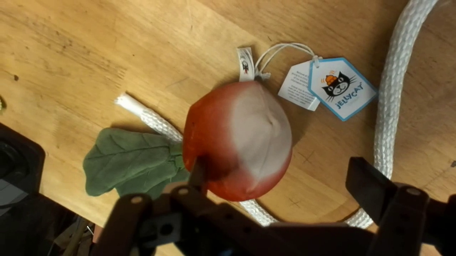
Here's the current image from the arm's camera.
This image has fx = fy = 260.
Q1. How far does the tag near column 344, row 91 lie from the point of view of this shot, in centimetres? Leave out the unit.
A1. 18.8

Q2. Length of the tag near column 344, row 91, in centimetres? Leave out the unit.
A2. 4.5

